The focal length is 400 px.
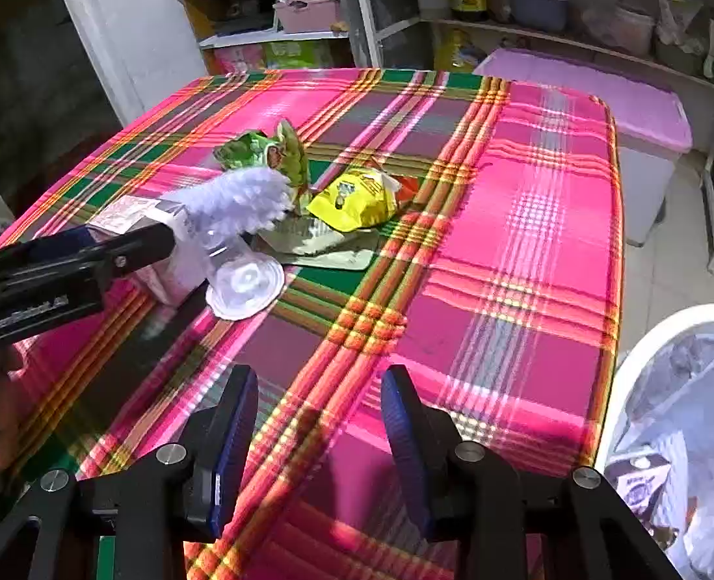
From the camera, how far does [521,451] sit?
0.14 meters

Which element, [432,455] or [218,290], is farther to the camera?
[218,290]

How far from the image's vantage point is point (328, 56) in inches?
42.73

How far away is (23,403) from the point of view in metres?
0.19

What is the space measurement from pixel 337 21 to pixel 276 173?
0.95 meters

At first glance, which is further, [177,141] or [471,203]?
[177,141]

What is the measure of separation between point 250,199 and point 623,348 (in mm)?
799

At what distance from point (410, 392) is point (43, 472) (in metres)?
0.21

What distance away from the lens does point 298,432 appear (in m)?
0.16

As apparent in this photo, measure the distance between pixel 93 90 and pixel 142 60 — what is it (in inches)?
82.46

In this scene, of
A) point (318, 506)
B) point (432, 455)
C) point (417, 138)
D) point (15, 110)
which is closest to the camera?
point (432, 455)

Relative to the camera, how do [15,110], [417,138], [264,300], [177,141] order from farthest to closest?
[15,110], [177,141], [417,138], [264,300]

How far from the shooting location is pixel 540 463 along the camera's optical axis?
13.8cm

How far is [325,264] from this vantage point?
0.735ft

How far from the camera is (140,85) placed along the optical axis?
3.722ft

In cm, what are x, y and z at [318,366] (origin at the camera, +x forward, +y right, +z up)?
(18.4, -1.8, -3.6)

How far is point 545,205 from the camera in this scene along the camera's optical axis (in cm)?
23.1

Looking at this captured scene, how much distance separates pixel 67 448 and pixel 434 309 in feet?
0.70

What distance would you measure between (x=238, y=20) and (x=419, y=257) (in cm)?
137.3

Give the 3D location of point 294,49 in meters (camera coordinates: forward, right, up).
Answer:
(1.097, -0.182, 0.766)

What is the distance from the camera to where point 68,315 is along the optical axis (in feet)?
0.40

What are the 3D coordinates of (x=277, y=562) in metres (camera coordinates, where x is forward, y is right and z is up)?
(0.125, -0.028, -0.105)

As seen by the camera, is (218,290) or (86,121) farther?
(86,121)
